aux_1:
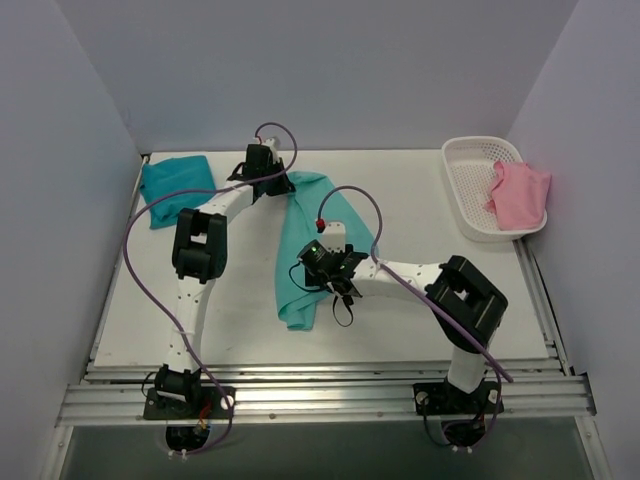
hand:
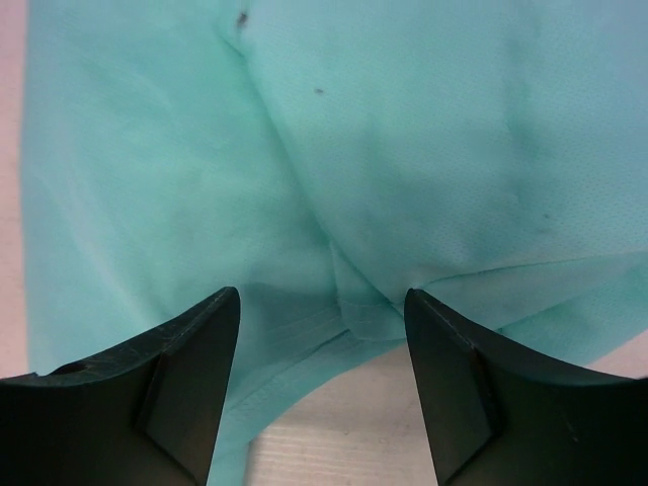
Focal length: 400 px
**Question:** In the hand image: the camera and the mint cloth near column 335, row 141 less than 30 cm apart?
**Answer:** Yes.

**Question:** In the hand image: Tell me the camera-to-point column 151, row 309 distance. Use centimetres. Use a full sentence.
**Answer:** Along the camera's viewing axis, point column 151, row 309 is 18.4 cm out.

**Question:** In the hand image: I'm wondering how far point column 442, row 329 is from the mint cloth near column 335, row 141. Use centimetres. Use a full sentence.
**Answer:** Going straight from the mint cloth near column 335, row 141 to point column 442, row 329 covers 9.4 cm.

